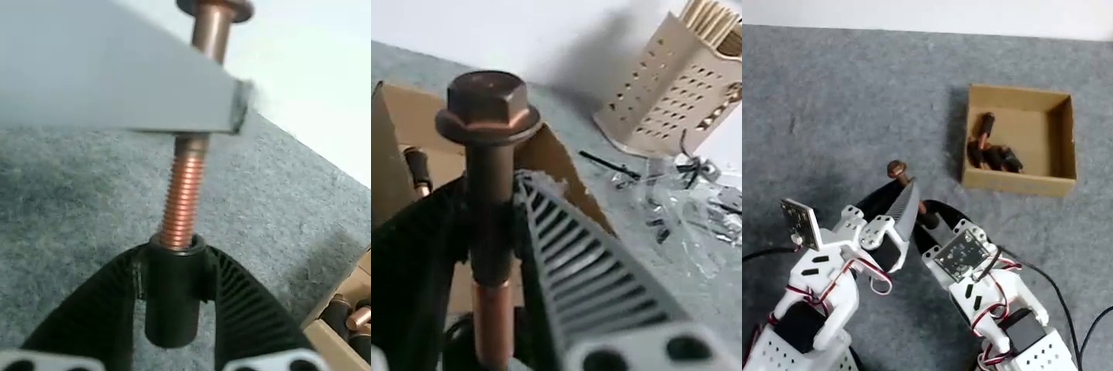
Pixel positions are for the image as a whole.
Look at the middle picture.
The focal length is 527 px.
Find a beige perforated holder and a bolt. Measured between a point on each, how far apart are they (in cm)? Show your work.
Beige perforated holder: pixel (681, 88), depth ≈ 54.9 cm
Bolt: pixel (488, 214), depth ≈ 11.3 cm
Difference in the image plane ≈ 18.9 cm
Depth difference = 54.9 - 11.3 = 43.6 cm
Distance = √(difference in the image plane² + depth difference²) = √(18.9² + 43.6²) = 47.5 cm
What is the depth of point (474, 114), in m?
0.099
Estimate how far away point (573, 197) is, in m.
0.388
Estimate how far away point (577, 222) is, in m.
0.108
